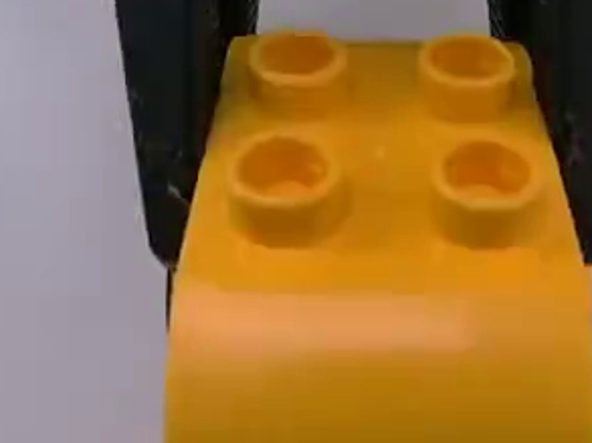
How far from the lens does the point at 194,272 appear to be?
2.50 inches

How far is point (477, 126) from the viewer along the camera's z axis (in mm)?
76

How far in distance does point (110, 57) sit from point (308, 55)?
0.12 m

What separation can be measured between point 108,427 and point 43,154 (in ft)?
0.22

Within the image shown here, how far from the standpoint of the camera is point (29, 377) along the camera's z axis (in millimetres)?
134

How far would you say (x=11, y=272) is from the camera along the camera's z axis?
0.15 meters

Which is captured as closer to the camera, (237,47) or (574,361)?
(574,361)

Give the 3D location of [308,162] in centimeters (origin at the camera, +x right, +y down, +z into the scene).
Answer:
(0.1, -0.5, 7.0)

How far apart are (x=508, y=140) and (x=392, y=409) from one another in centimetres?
2.8

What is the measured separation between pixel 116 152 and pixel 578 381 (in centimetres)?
12.8

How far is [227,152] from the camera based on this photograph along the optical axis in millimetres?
75

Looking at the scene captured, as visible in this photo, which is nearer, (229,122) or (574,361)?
(574,361)

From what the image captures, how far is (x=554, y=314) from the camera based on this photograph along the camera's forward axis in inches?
2.30

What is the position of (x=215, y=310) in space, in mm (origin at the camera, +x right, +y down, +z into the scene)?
(-6, 7, 61)

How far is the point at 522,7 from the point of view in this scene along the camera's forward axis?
0.327ft

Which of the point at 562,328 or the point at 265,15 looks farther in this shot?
the point at 265,15

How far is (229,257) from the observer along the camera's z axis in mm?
64

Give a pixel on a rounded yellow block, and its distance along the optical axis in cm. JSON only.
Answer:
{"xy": [382, 423], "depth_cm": 5.8}
